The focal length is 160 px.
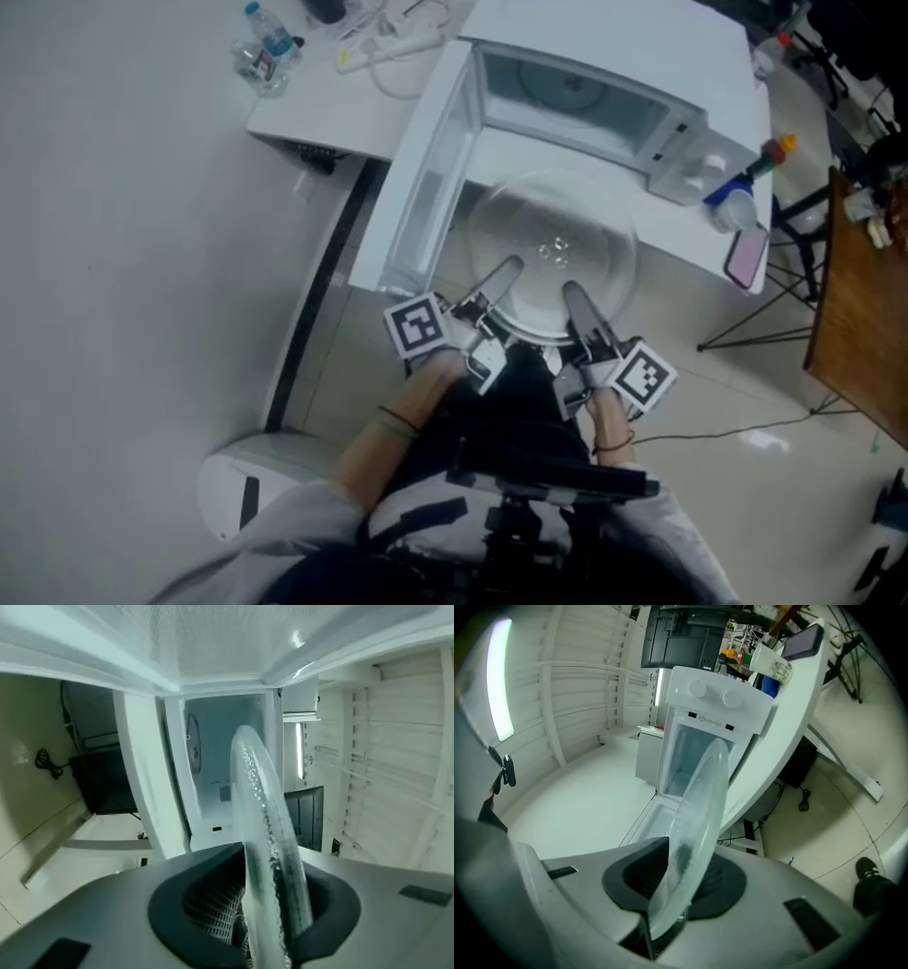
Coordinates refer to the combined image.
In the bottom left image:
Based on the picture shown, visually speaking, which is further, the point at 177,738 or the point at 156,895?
the point at 177,738

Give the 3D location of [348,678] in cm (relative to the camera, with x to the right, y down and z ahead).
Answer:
(132.6, -117.9, 127.6)

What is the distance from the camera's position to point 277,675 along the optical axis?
7.63 inches

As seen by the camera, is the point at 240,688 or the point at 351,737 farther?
the point at 351,737

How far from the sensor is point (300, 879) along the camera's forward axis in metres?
0.072

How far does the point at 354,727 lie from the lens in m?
2.035

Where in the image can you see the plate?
[265,846]

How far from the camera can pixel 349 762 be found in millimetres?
2314

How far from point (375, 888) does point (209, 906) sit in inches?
3.08

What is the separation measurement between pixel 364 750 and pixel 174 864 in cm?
285.5

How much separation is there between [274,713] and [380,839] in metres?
2.900

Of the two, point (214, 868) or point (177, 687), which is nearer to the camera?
point (214, 868)

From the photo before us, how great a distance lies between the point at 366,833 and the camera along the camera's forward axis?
2.178 meters

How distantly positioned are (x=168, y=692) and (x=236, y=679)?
0.115m

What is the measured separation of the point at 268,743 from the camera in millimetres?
335

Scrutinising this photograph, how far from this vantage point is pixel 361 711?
179.3cm

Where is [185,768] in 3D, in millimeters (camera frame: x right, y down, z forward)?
(-89, -38, 347)

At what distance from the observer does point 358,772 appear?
2169mm
